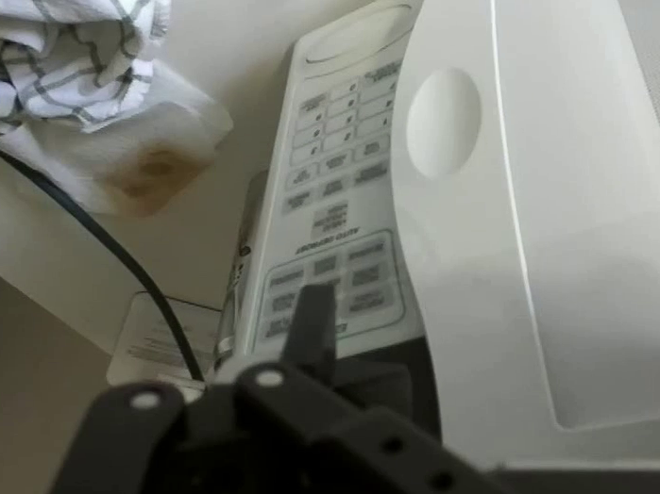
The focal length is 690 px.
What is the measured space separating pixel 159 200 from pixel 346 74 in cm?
25.4

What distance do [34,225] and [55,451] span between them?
584 millimetres

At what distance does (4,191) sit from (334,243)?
391 mm

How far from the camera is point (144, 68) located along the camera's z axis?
435 mm

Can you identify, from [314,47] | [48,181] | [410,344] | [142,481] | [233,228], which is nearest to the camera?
[142,481]

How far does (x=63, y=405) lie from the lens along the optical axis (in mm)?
1104

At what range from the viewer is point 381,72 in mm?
330

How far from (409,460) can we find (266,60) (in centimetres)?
38.0

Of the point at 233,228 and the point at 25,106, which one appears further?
the point at 233,228

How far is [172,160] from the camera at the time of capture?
51.5 cm

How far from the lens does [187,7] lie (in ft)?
1.351

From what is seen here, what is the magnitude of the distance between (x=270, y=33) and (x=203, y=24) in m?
0.040

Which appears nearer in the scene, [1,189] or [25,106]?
[25,106]

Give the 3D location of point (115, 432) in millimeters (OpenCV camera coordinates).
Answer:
(-31, 27, 104)

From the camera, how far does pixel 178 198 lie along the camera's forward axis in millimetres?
550

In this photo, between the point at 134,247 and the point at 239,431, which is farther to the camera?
the point at 134,247

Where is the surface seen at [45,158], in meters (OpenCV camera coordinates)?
(-0.201, -0.063, 0.510)

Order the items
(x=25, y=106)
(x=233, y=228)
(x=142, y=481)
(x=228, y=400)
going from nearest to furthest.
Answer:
(x=142, y=481), (x=228, y=400), (x=25, y=106), (x=233, y=228)

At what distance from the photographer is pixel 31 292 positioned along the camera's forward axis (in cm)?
68.7

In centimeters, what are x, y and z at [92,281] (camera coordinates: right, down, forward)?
(-21.8, 3.1, 65.9)

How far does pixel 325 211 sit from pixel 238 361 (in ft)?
0.231

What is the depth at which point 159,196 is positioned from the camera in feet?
1.797

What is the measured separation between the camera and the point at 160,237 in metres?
0.592
